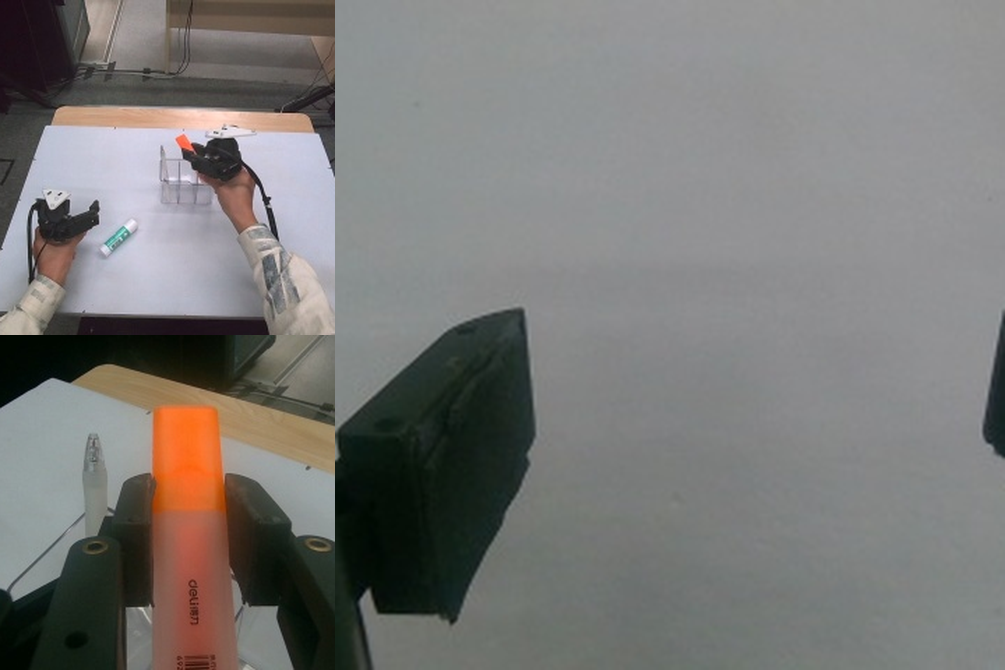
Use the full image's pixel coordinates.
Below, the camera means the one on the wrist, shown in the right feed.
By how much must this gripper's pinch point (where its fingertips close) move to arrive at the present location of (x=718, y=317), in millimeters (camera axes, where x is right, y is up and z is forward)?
(-1, 7, 59)

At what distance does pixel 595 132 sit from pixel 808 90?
0.088 metres

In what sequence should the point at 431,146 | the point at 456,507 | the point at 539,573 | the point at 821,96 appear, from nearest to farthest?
the point at 456,507 < the point at 539,573 < the point at 431,146 < the point at 821,96

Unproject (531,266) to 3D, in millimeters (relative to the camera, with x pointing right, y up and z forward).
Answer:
(-40, 20, 178)

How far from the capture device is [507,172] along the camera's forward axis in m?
0.202

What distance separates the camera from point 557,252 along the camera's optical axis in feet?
0.597

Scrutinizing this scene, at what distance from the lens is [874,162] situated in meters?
0.214

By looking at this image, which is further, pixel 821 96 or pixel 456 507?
pixel 821 96

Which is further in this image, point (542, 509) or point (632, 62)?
point (632, 62)

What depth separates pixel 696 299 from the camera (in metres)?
0.173

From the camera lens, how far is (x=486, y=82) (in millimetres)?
230

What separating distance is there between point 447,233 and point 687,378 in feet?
0.284

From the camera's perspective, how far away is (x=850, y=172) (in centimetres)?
21.0

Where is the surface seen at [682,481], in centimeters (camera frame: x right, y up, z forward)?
(0.3, -3.4, 14.2)

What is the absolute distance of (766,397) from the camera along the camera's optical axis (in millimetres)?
155

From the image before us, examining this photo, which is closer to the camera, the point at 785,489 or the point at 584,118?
the point at 785,489

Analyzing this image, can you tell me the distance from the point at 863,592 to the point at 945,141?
17.2cm

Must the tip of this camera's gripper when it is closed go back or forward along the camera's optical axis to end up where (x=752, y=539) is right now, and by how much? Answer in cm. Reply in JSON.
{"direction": "forward", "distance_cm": 2.3}

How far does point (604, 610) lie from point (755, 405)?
0.060m

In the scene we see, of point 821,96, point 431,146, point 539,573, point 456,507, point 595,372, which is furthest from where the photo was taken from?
point 821,96

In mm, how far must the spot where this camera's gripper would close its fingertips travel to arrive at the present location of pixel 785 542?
51

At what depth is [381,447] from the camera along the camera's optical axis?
63 millimetres

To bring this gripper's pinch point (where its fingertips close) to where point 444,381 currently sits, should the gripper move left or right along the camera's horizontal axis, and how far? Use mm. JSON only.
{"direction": "left", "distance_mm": 42}

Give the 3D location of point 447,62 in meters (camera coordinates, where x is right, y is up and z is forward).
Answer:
(-0.085, 0.105, 0.236)

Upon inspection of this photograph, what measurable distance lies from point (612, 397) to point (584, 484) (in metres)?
0.023

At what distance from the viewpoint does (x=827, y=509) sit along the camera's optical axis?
13.9cm

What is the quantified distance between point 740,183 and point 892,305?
0.215 ft
